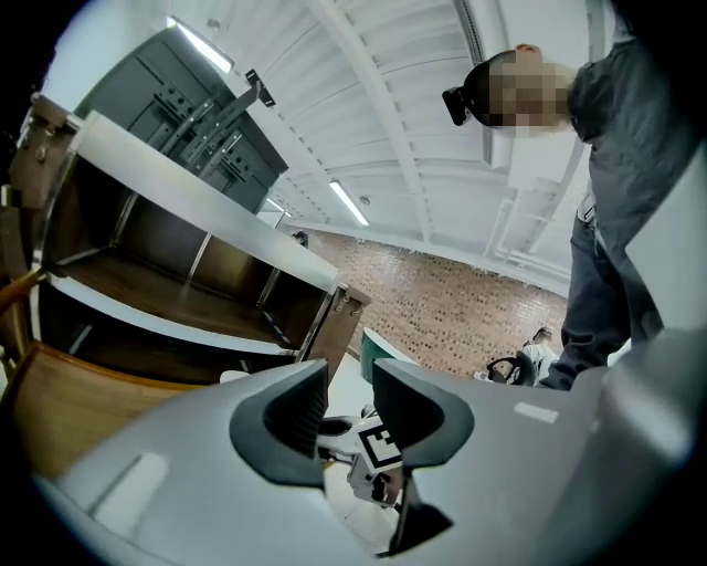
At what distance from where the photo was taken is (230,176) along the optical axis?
70.9 centimetres

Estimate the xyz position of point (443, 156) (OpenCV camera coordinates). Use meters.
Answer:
(1.084, -1.524, 1.600)

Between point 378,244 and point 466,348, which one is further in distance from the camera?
point 378,244

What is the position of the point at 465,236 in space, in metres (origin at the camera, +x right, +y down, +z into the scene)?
(2.128, -0.875, 2.784)

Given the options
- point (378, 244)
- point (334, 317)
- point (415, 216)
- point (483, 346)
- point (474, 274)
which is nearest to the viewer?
point (334, 317)

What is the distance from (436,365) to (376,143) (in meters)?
3.534

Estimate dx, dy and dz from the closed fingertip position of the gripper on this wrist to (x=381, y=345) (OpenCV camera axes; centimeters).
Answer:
(40.8, 90.9, 229.7)

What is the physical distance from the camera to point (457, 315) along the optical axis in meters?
2.587

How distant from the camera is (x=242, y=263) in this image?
2.268 ft

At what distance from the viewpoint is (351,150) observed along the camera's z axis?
7.148 feet

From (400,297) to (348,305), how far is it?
274.6cm

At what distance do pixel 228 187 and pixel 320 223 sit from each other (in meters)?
4.782

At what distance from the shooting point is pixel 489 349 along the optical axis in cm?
214.8

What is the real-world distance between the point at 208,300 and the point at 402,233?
377.8cm

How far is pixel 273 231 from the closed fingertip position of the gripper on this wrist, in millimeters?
350

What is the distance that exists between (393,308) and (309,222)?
13.770ft

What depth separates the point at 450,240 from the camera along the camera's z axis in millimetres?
3099

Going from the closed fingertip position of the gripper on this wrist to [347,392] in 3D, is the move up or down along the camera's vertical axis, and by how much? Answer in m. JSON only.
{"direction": "down", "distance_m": 1.377}

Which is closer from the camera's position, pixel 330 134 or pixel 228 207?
pixel 228 207

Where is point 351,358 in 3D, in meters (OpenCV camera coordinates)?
(-0.044, 1.520, 3.116)

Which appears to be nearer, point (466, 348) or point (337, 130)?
point (337, 130)

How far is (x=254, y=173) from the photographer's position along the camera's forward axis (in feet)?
2.789

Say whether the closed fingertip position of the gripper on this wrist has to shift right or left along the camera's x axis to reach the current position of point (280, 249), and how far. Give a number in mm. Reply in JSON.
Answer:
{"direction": "left", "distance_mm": 185}

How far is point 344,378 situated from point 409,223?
323.0 cm

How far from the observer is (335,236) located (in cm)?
486.0

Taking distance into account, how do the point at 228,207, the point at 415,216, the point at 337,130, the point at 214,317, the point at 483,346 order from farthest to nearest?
1. the point at 415,216
2. the point at 483,346
3. the point at 337,130
4. the point at 214,317
5. the point at 228,207

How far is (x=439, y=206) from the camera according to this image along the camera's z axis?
2460 millimetres
